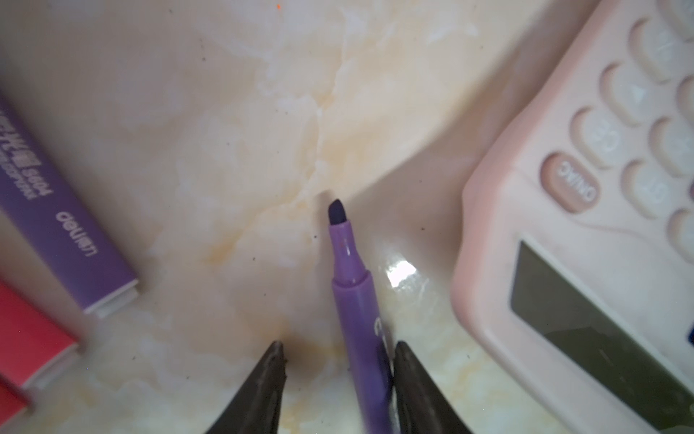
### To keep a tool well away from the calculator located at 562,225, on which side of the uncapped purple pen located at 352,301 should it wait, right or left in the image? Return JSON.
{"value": "left"}

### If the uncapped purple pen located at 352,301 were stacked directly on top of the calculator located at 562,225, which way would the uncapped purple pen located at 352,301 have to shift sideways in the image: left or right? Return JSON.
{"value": "right"}

